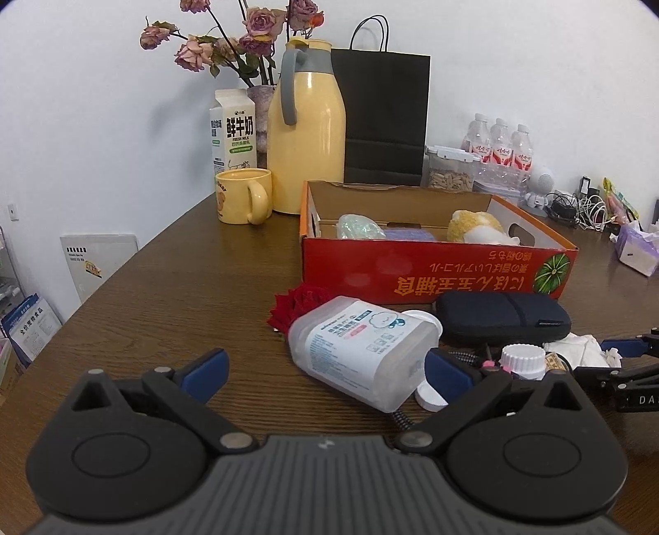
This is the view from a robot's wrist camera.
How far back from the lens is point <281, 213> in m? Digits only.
0.528
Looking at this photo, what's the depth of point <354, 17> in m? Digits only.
0.532
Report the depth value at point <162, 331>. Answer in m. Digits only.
0.251
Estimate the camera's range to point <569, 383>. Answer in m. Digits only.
0.071
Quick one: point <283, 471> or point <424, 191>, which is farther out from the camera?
point <424, 191>
